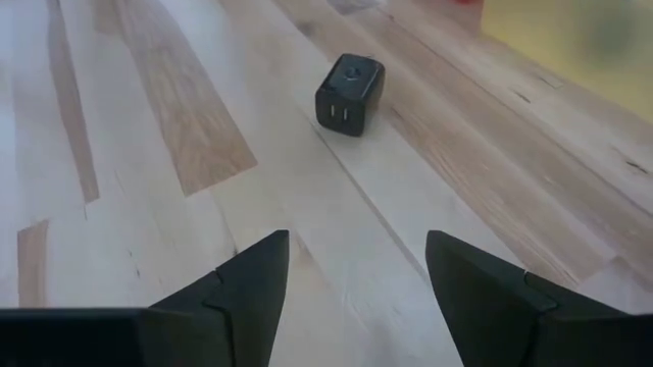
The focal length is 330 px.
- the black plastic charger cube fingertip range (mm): 106
